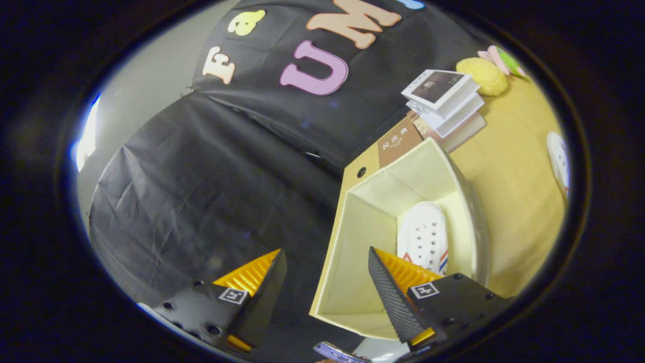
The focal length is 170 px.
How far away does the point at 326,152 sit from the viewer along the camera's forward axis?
110.5cm

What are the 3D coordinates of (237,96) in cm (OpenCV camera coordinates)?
(-61.4, -70.5, 94.4)

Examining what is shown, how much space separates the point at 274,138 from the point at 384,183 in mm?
945

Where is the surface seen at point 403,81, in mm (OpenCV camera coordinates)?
(389, -565, 611)

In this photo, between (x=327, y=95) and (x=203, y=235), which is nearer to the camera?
(x=203, y=235)

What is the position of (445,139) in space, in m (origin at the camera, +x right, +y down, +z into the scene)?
(0.296, -0.122, 0.317)

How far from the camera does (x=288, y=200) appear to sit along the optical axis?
2.986 feet

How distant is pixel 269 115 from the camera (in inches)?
40.48

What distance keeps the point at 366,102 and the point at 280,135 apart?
2.032ft

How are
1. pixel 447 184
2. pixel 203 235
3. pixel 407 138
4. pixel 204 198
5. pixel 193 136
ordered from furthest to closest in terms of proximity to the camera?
pixel 193 136 > pixel 204 198 > pixel 203 235 > pixel 407 138 > pixel 447 184

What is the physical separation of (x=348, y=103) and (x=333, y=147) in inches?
14.17

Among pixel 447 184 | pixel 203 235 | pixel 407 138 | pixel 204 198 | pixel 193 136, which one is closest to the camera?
pixel 447 184

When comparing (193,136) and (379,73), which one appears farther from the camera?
(193,136)

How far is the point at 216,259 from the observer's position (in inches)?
21.20

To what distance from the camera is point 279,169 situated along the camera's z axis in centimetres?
102.0

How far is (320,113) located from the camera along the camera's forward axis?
3.041ft

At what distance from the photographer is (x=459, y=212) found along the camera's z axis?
0.720 ft

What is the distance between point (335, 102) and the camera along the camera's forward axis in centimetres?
84.5

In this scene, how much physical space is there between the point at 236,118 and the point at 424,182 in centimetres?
118.3

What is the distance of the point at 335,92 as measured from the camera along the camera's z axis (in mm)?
791

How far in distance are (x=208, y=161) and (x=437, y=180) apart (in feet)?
3.27

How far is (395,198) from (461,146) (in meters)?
0.24

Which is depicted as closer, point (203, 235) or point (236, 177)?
point (203, 235)
